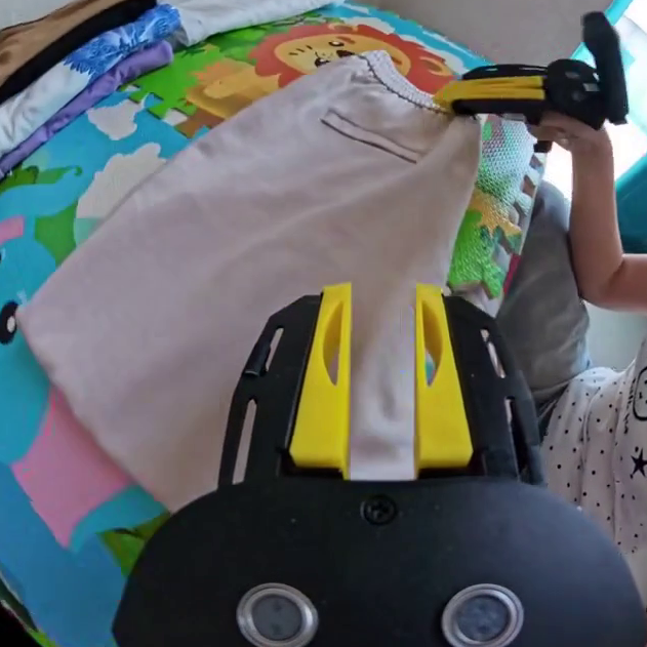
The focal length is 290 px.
(1) Check whether the point at x=316, y=360 lies at a greater depth than the point at x=286, y=93.
Solution: No.
(2) Please estimate how far the point at x=228, y=391 lies from the point at x=234, y=225. Give it in centimeters.
Solution: Around 12.5 cm.
(3) What distance separates the point at x=228, y=391 from the camera? Give it in centimeters.
Solution: Around 18.5 cm.
(4) Less than 40 cm between the lens and the point at x=325, y=210?
Solution: Yes.
(5) From where this photo was taken, how far away is the point at x=142, y=383? Give it in centimeters.
Solution: Around 17.6 cm.
(6) how about the point at x=234, y=225, is it farther than 40 cm from the camera
Solution: No.
